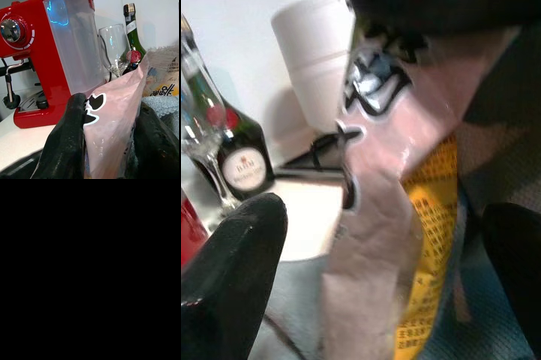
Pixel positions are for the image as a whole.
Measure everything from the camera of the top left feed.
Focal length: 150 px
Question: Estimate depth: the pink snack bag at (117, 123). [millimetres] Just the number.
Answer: 64

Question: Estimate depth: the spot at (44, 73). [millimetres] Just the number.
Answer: 340

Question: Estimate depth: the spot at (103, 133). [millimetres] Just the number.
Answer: 62

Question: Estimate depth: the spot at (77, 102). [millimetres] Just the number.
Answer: 83

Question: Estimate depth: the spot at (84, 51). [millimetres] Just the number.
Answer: 330

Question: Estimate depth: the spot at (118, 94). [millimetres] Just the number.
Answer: 75

